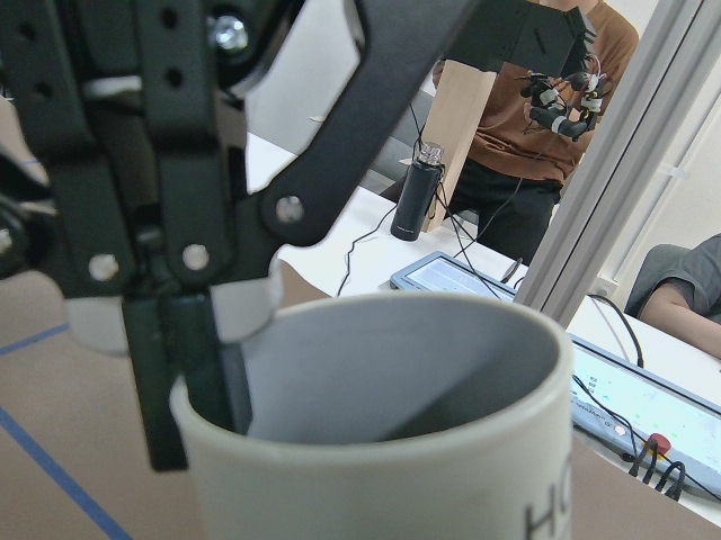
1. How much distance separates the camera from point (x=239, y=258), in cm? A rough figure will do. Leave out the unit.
12
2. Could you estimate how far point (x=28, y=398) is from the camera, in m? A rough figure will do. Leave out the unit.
0.46
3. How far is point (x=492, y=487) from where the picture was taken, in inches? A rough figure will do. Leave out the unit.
4
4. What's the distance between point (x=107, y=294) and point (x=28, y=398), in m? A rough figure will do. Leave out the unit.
0.42
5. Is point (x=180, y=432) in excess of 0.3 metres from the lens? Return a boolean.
false
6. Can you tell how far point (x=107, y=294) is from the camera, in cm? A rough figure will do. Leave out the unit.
12
